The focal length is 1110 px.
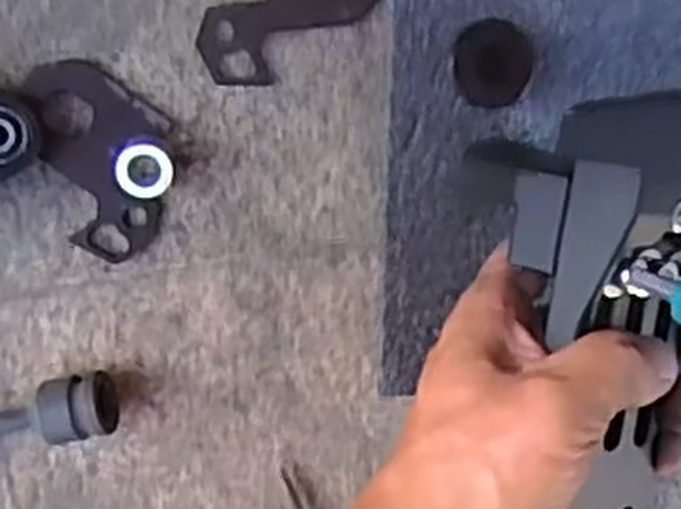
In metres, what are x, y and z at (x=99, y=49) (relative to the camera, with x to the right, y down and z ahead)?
(-0.089, -0.076, 0.413)

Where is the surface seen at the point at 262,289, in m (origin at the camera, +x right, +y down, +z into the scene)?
(-0.030, 0.014, 0.429)

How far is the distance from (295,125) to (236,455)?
131 mm

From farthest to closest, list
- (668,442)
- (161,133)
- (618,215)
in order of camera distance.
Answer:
(161,133)
(668,442)
(618,215)

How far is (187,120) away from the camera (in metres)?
0.42

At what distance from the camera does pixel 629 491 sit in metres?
0.38

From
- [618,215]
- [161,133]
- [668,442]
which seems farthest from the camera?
[161,133]

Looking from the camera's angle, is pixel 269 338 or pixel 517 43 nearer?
pixel 517 43

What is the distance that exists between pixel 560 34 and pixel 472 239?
8.4 cm

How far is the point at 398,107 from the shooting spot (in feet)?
1.37

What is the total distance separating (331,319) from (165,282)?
2.58 inches

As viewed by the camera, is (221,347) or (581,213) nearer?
(581,213)

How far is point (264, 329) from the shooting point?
0.43 m

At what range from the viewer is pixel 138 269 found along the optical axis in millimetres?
424

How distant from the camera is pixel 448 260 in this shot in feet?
1.39

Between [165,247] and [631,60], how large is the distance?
191 mm

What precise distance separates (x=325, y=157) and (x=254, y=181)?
2.9cm

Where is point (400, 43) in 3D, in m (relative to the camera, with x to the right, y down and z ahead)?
(0.022, -0.079, 0.415)

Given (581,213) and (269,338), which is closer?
(581,213)

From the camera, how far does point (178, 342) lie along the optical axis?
0.43 meters

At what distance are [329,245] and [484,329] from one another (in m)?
0.10

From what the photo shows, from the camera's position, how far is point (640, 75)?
42.3 centimetres

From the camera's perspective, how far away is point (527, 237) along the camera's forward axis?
359 mm
